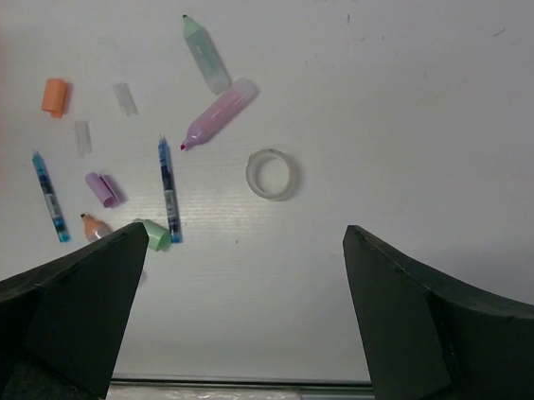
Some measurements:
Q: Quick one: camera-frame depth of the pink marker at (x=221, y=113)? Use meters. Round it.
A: 0.40 meters.
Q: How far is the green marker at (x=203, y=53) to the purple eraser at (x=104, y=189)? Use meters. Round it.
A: 0.19 meters.
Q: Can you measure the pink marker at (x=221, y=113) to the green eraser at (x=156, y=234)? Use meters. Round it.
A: 0.15 meters.
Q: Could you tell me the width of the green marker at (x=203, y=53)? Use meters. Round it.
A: 0.03 meters.
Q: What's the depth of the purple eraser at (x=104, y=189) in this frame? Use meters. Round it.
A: 0.41 meters.
